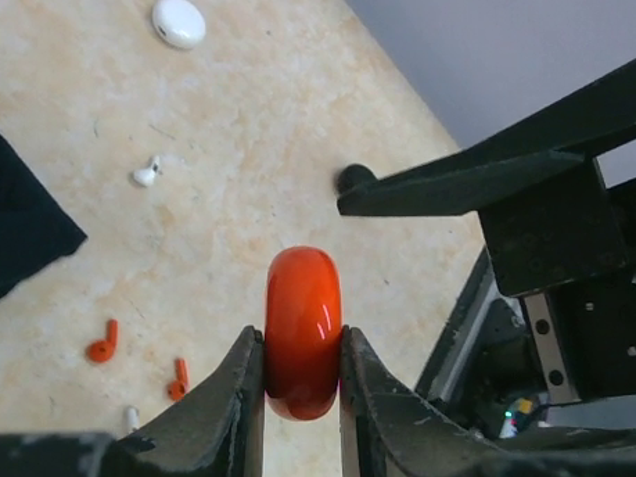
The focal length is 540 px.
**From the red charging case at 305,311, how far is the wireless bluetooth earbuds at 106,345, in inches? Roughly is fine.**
10 in

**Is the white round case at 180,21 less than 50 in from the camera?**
yes

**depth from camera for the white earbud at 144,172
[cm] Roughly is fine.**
42 cm

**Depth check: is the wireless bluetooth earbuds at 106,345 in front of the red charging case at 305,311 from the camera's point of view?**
no

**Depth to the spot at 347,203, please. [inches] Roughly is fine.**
7 in

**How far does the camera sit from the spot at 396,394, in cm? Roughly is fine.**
10 cm

